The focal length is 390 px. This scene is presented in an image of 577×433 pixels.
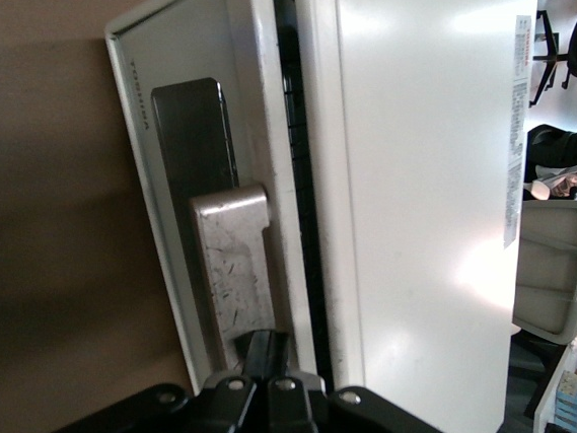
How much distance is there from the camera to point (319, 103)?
128 mm

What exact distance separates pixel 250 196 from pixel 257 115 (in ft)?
0.092

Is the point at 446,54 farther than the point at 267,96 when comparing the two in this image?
Yes

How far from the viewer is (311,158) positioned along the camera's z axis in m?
0.136

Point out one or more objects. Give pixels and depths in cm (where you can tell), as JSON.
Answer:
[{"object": "white toaster oven", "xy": [419, 172], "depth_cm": 17.4}, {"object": "oven door", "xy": [174, 172], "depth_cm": 21.5}, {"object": "metal bar handle", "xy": [234, 265], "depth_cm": 13.8}, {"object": "black wire rack", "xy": [293, 122]}]

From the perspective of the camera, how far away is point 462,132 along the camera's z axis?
7.70 inches

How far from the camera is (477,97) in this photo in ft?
0.654

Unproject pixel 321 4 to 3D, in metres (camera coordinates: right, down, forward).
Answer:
(0.010, -0.066, 0.121)

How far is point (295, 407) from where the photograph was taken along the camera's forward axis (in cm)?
9.5

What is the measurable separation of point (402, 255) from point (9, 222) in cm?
23.9

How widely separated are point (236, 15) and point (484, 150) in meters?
0.157

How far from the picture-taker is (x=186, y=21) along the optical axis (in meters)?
0.161

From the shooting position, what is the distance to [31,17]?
9.42 inches

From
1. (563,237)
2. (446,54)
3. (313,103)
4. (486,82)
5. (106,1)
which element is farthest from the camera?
(563,237)

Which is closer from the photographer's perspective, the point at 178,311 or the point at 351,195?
the point at 351,195

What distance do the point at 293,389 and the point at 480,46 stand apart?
18.6 centimetres

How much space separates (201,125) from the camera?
0.173m

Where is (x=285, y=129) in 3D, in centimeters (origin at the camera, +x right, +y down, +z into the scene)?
(-0.1, -3.0, 13.4)
